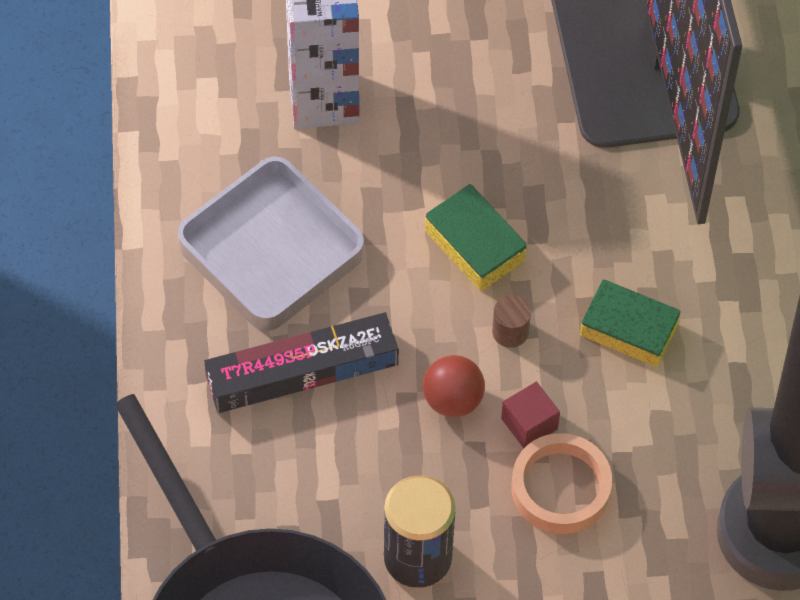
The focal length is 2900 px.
Estimate the camera's range to the sponge at (630,322). Use m. Digits only.
2.89
In this picture, how far from the camera is the cylinder at (511,321), in m? Digits only.
2.88
Any idea how far the cylinder at (511,321) is from the point at (107,487), in m? Digits only.
0.89
Find the real distance, not the image one, between the tray at (271,243) and the sponge at (630,322). Use m. Digits only.
0.38
What distance separates the ball at (453,386) from the camera, in m? Digits only.
2.82
